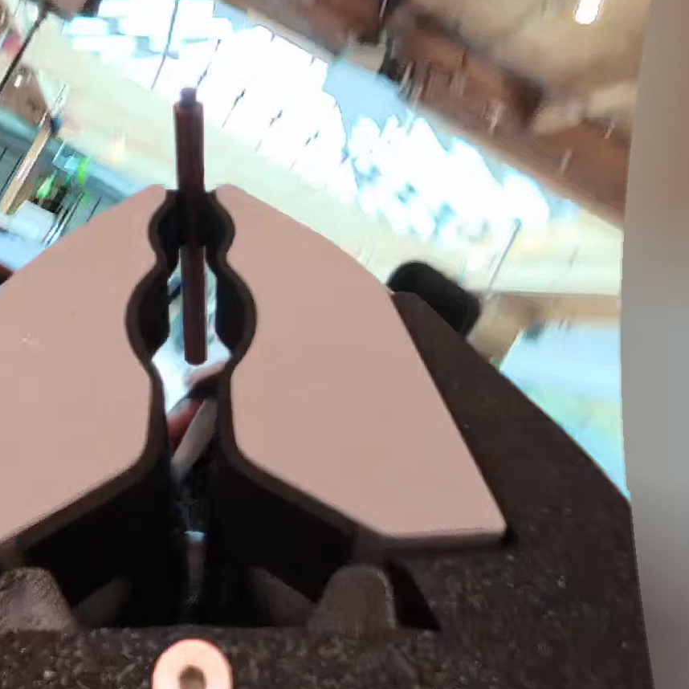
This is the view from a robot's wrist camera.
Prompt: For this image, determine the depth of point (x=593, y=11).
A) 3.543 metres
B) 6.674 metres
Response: A

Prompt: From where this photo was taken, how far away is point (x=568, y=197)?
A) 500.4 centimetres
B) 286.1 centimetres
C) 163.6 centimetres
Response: A

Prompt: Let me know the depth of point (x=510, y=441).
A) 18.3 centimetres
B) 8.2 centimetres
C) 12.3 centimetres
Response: B

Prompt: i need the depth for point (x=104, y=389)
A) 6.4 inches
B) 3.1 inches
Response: B

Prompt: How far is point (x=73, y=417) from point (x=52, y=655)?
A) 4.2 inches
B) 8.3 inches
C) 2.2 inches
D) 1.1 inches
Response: D

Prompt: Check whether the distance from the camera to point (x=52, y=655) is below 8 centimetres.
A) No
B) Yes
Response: B

